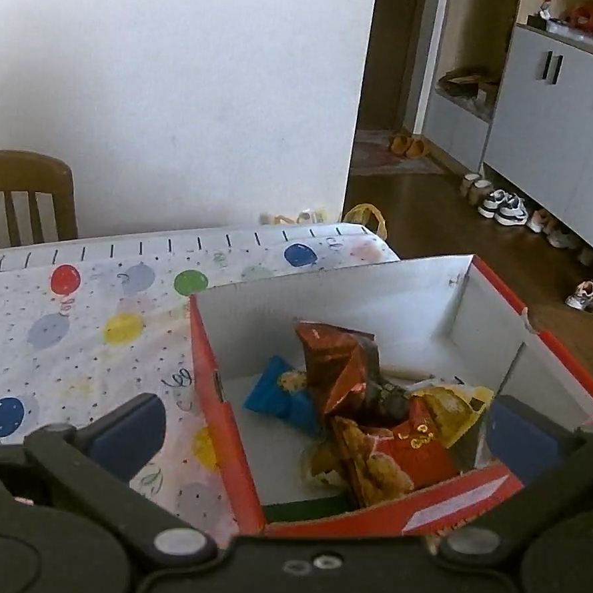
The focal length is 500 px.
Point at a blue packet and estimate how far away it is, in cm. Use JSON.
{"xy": [281, 395], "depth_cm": 39.7}
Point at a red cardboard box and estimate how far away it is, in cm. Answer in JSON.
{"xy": [445, 314], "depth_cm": 50.3}
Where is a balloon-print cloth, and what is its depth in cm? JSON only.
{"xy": [4, 353], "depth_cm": 41.5}
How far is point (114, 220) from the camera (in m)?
1.216
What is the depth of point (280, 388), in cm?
39.9
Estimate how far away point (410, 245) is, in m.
2.105
